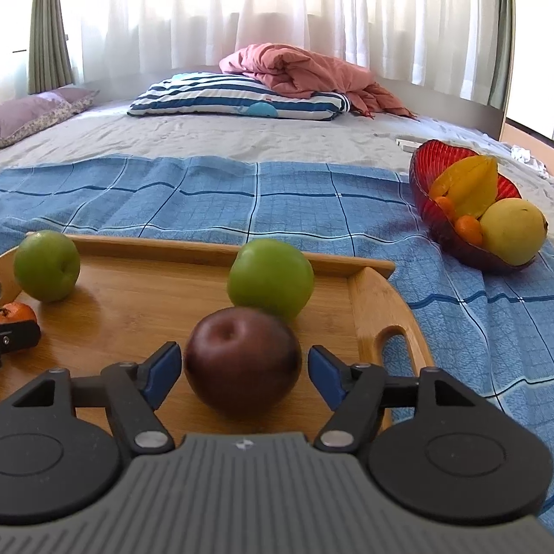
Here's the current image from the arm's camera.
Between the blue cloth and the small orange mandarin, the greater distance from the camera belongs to the blue cloth.
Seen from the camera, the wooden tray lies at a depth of 24.6 centimeters.
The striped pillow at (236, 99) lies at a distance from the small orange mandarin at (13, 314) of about 86.2 centimeters.
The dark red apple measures 6.2 centimeters across.
